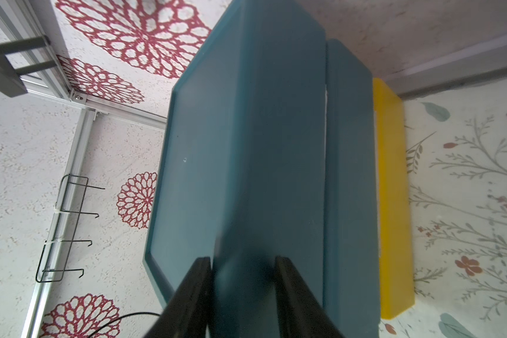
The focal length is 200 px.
> fingertips—the yellow block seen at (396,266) distance?
Measured at the fingertips, my distance to the yellow block is 16.0 centimetres.
